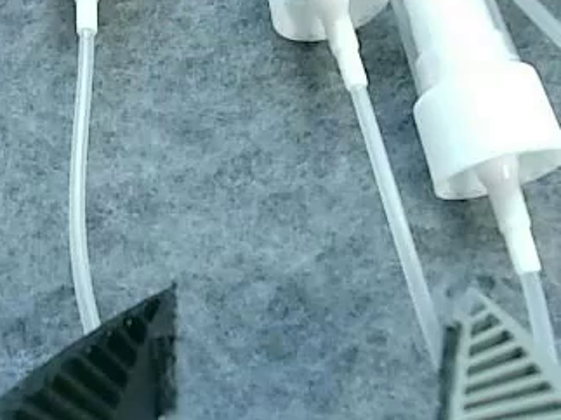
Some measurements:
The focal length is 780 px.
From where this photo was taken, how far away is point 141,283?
15.2 cm
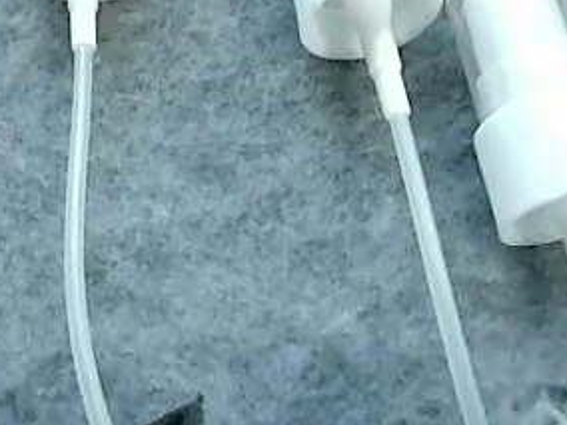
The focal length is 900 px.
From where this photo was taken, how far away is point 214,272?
15.2 cm
